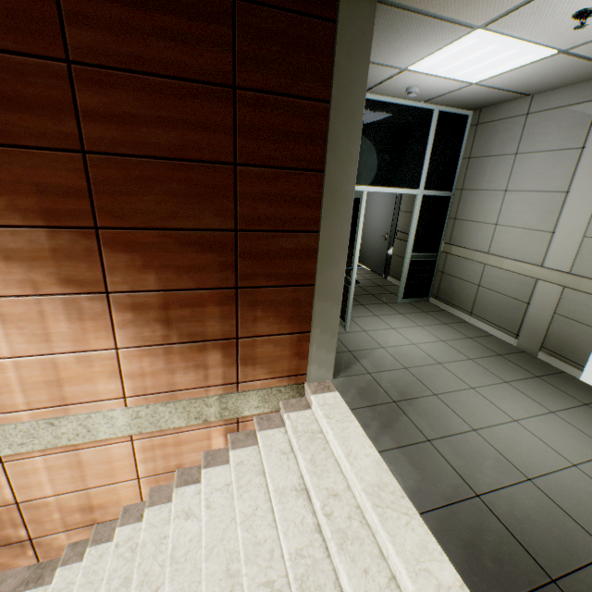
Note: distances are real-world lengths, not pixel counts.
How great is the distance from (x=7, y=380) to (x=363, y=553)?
2.90 metres

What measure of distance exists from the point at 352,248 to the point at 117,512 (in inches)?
160

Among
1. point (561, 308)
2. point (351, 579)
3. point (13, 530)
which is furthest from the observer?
point (561, 308)

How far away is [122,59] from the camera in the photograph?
1884 mm

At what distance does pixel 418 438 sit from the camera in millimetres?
2543

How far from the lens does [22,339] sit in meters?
2.26

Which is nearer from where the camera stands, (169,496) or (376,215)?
(169,496)

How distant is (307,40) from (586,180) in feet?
11.6

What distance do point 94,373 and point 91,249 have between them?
3.51ft

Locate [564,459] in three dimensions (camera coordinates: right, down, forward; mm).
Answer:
(2207, 1341, 2432)

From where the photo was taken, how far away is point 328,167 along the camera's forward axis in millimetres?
2463

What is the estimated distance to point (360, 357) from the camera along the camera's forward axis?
374cm

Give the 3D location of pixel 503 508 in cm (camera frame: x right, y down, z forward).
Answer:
(141, 144, 201)

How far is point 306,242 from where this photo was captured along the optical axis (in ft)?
8.74

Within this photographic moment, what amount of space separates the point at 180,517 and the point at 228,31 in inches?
152

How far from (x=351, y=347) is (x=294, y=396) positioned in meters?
1.17

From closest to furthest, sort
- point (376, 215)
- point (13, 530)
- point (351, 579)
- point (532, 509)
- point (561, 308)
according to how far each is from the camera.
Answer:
point (351, 579) → point (532, 509) → point (13, 530) → point (561, 308) → point (376, 215)

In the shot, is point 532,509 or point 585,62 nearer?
point 532,509

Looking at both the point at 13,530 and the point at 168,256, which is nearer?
the point at 168,256

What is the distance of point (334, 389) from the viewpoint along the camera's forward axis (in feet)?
10.2

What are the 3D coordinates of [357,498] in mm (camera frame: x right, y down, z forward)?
(452, 1486, 2176)

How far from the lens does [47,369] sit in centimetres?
239

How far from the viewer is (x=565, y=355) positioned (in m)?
3.71
